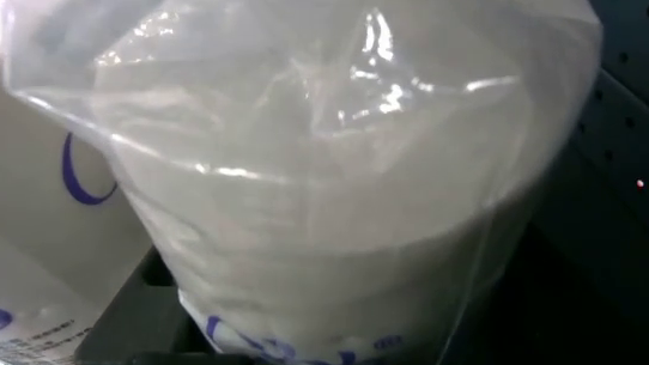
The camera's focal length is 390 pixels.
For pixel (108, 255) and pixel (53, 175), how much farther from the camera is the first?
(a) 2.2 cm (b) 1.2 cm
a
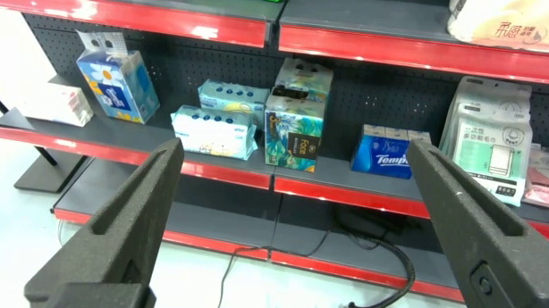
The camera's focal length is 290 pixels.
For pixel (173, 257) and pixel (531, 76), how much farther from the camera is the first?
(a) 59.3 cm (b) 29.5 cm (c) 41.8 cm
a
